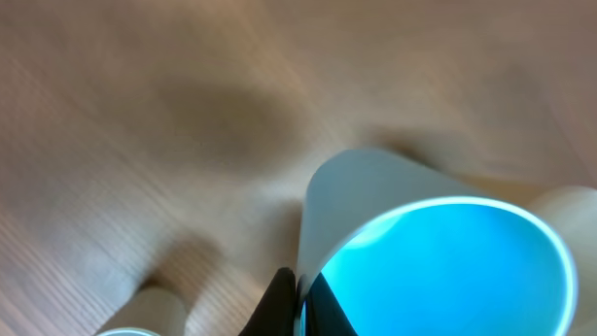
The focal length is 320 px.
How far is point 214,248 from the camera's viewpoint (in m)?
0.312

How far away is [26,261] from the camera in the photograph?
288 mm

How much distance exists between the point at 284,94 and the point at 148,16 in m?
0.137

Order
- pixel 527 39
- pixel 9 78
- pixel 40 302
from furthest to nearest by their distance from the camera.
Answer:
pixel 527 39
pixel 40 302
pixel 9 78

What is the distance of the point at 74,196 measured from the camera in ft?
0.942

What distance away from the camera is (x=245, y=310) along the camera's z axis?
32.4cm

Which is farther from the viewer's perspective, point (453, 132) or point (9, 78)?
point (453, 132)

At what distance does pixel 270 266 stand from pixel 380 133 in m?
0.177

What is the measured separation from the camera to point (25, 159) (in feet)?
0.912

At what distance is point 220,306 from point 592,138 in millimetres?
460

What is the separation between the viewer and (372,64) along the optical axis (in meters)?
0.313

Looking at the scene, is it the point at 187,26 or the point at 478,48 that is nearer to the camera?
the point at 187,26

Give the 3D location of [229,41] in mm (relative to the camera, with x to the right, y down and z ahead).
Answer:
(-63, -117, 291)

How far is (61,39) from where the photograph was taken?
271 millimetres

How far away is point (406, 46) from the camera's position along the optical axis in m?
0.316

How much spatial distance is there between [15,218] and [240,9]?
0.277 m

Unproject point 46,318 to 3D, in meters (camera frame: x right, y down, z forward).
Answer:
(-0.238, 0.142, 0.296)
